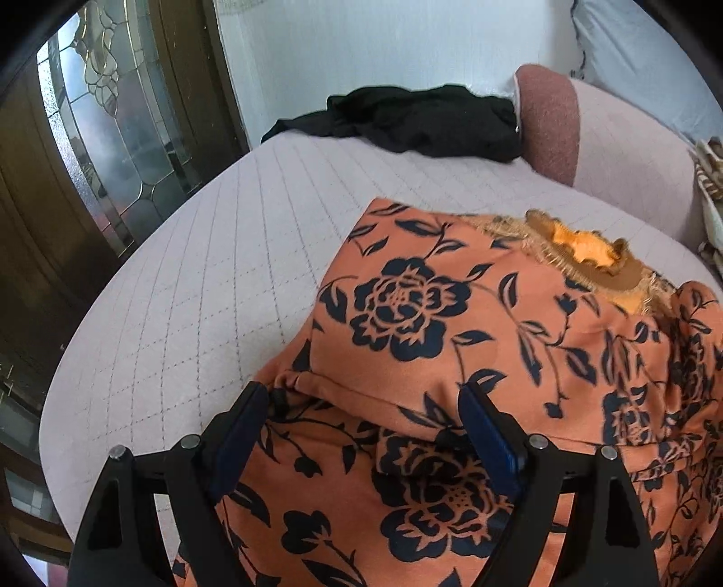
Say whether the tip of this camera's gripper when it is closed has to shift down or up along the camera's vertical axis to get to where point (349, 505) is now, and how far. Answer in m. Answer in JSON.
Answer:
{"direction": "down", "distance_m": 0.064}

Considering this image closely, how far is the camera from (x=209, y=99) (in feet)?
2.03

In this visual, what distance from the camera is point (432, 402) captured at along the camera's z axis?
12.5 centimetres

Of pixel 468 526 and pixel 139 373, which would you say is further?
pixel 139 373

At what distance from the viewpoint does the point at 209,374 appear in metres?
0.18

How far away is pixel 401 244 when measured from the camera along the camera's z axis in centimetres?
19.3

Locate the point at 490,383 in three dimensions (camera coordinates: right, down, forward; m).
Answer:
(0.066, 0.037, 0.127)

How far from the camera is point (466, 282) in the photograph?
6.55 inches

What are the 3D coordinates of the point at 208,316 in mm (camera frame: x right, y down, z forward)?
(-130, 5, 214)

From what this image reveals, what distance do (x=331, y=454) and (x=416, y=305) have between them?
96 millimetres

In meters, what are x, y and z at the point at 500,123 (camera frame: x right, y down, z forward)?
(0.206, -0.274, 0.300)

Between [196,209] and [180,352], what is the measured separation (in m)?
0.27

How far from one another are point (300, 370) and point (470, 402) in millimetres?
94

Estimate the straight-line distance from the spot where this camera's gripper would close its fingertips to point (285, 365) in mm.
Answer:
52

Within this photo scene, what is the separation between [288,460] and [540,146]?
1.668ft

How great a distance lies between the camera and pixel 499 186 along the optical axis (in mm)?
281

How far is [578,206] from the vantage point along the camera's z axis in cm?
24.4

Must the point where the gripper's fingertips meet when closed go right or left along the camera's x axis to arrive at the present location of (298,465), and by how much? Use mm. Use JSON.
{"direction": "left", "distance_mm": 33}

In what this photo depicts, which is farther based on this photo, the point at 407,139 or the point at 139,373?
the point at 407,139

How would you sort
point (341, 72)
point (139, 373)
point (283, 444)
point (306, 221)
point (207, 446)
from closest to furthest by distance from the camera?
point (207, 446)
point (283, 444)
point (139, 373)
point (306, 221)
point (341, 72)

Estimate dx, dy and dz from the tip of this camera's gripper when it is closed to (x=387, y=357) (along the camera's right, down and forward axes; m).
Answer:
(0.014, -0.011, 0.012)

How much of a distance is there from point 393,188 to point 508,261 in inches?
6.82

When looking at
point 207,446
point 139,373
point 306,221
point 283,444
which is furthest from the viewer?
point 306,221

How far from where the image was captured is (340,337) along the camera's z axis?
0.505 ft

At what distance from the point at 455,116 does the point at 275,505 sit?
0.47m

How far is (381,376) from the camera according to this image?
137 millimetres

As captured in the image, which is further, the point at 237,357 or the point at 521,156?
the point at 521,156
